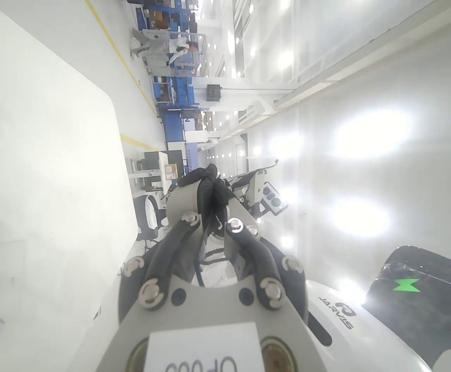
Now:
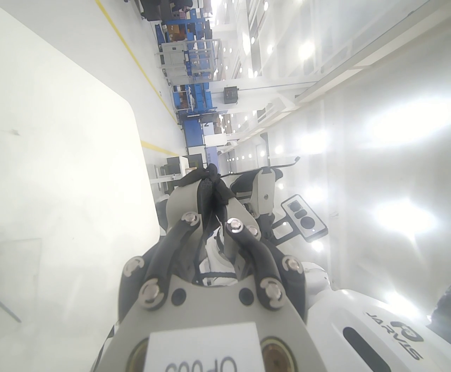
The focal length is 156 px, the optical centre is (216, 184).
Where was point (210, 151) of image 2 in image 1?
[190, 147]
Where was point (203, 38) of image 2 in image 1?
[188, 30]
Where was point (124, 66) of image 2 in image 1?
[99, 49]
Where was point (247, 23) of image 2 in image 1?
[233, 22]
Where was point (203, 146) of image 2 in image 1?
[184, 142]
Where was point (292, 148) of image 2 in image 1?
[269, 150]
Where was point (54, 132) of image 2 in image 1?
[30, 129]
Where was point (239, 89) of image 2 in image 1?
[221, 88]
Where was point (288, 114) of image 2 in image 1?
[267, 117]
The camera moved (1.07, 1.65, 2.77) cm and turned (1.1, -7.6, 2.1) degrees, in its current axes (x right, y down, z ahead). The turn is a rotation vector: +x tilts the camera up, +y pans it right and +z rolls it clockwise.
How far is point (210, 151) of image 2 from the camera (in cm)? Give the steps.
In image 1: (190, 147)
Lens distortion: small
With the camera's turn undone = (190, 147) rotated by (-1.1, 7.6, -2.1) degrees = (210, 151)
Shift in x = 210 − 210 = 0 px, too small to triangulate
Depth ≈ 614.1 cm
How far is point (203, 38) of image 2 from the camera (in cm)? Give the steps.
In image 1: (188, 30)
Lens distortion: small
With the camera's turn undone = (188, 30) rotated by (-1.1, 7.6, -2.1) degrees = (204, 39)
Shift in x = 204 − 203 = 1 px, too small to triangulate
Depth ≈ 447.8 cm
